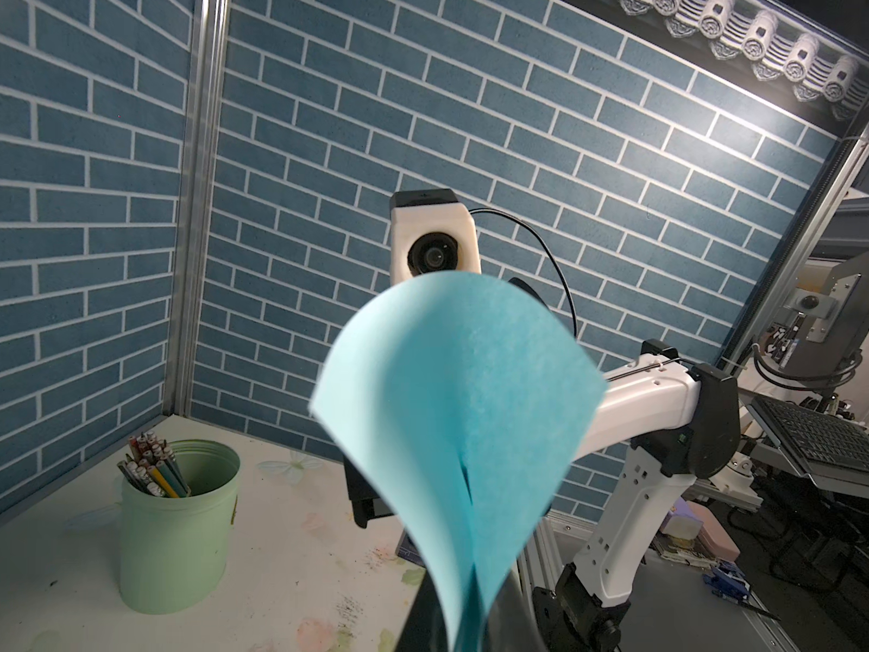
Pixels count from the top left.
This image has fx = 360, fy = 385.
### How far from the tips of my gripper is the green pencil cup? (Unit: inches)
roughly 17.4 inches

